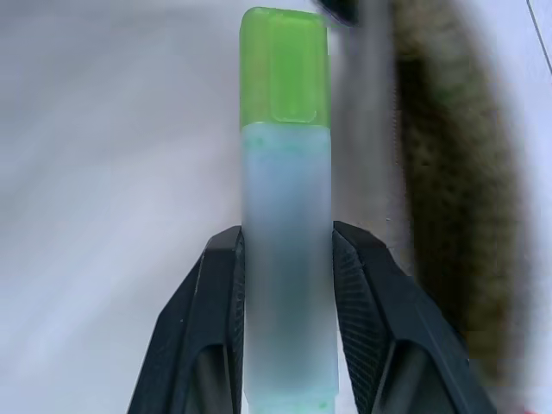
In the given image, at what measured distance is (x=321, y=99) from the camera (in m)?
0.09

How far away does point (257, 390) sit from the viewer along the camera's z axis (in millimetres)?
89

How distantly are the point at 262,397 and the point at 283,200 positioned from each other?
2.05 inches

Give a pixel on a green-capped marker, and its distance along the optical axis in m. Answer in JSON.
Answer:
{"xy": [288, 216], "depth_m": 0.089}

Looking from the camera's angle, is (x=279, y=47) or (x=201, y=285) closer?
(x=201, y=285)

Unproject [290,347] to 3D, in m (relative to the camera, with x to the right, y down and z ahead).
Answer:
(0.005, 0.037, 0.088)

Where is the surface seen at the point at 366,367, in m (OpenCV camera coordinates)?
(0.019, 0.031, 0.066)

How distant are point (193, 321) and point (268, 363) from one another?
0.123 ft

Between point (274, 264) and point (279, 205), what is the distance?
15mm

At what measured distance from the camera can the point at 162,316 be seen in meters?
0.06

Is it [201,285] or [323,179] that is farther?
[323,179]

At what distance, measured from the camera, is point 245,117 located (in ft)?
0.30

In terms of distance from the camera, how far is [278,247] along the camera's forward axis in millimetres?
88

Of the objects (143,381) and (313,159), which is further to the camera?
(313,159)

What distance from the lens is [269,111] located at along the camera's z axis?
8.9 cm

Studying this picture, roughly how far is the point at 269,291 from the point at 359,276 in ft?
0.09

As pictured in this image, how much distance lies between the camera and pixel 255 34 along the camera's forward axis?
3.60 inches

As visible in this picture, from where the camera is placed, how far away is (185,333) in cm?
6.0
